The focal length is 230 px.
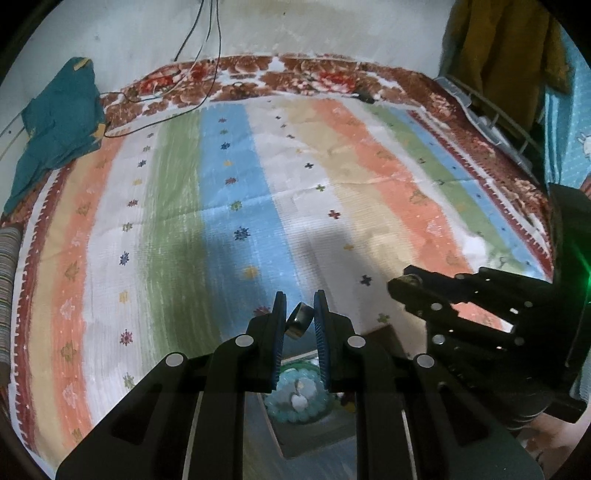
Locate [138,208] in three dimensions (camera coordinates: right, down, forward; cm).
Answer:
(-27.6, -6.0, 31.6)

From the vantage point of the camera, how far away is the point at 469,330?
94mm

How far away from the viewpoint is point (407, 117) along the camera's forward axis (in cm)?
65.8

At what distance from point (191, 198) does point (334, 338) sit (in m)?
0.343

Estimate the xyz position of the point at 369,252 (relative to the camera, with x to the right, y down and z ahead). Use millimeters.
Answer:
(103, 12, 324)

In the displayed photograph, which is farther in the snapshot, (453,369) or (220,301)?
(220,301)

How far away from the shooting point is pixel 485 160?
1.999 ft

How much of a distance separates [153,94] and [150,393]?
0.882 m

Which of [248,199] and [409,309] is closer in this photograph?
[409,309]

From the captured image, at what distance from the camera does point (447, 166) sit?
1.712 ft

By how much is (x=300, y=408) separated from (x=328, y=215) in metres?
0.272

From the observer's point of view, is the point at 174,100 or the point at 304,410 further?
the point at 174,100

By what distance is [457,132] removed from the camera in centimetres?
70.5

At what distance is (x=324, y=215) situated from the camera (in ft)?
1.144

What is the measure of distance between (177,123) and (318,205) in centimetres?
44.6

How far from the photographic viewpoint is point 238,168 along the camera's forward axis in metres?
0.390

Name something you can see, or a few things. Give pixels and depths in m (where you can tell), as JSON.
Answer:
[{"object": "teal cloth", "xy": [59, 126]}, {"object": "striped bedspread", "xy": [332, 192], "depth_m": 0.378}, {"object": "open jewelry box", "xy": [307, 432], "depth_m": 0.183}, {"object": "pale turquoise bead bracelet", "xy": [297, 399]}, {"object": "dark metal ring", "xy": [298, 320]}]

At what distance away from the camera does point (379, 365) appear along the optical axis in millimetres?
63
